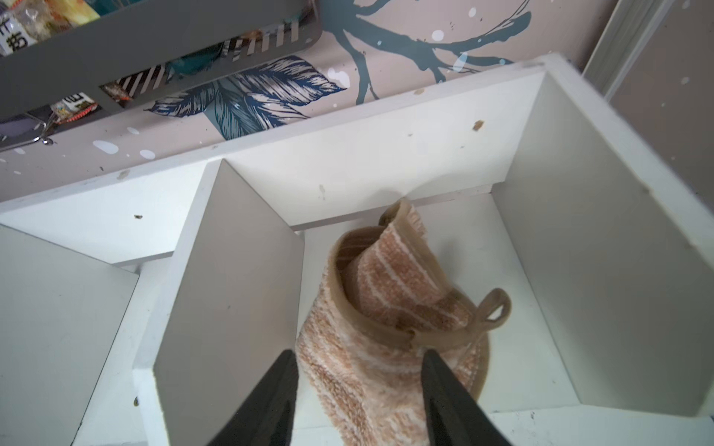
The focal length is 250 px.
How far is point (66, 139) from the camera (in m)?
0.447
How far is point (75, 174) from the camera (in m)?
0.506
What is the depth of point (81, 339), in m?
0.214
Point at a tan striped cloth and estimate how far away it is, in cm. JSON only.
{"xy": [388, 310], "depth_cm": 14.4}
